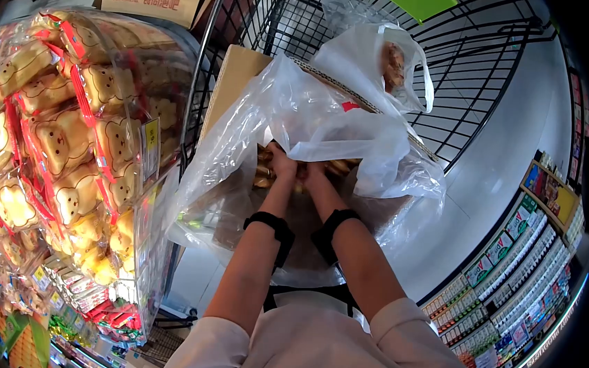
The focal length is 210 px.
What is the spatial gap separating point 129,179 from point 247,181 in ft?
0.924

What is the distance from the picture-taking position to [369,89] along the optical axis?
44.4 centimetres

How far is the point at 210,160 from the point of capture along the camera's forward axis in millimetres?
231

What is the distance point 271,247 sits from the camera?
29.3 centimetres

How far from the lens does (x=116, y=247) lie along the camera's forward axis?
0.817ft

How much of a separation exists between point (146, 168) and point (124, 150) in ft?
0.203

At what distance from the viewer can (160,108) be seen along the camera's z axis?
240 millimetres

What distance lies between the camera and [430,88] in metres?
0.236

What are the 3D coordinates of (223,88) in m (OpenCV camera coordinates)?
(-0.086, -0.118, 0.233)

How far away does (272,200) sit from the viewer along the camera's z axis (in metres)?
0.345

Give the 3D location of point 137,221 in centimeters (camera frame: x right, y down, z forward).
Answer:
(-23.1, 5.6, 25.1)

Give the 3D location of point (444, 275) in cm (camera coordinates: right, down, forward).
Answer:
(198.0, 116.6, 207.6)

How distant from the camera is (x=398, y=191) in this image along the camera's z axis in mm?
253

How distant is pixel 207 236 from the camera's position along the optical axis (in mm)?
357

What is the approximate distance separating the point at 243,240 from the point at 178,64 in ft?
1.028
